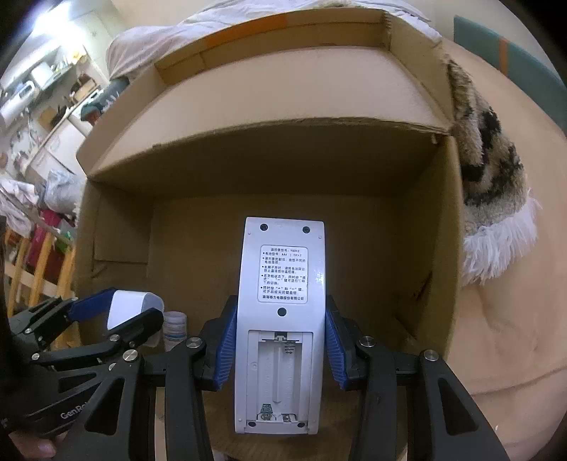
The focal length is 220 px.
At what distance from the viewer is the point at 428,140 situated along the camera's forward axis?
72mm

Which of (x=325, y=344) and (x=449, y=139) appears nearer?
(x=449, y=139)

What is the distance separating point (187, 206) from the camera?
0.730 ft

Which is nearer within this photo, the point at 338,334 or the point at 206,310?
the point at 338,334

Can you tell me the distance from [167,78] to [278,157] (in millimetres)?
250

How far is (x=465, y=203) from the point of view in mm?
156

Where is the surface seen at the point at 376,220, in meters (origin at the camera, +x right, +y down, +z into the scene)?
(0.078, -0.021, 0.166)

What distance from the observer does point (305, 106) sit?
0.288 feet

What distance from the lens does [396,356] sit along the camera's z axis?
0.07 m

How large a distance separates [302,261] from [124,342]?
120 mm

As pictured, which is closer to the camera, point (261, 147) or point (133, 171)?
point (261, 147)

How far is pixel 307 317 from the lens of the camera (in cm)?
10.1

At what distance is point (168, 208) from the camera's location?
0.757ft

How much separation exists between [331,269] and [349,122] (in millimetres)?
120

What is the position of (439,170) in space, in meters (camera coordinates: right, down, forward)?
(0.074, -0.035, 0.078)

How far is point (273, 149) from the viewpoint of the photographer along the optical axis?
0.359 feet

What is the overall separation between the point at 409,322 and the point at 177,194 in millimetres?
235

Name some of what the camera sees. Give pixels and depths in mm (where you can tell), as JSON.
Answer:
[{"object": "white remote control", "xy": [282, 301], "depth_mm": 104}, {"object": "tan bed cover", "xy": [507, 319]}, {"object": "furry throw", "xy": [493, 170]}]
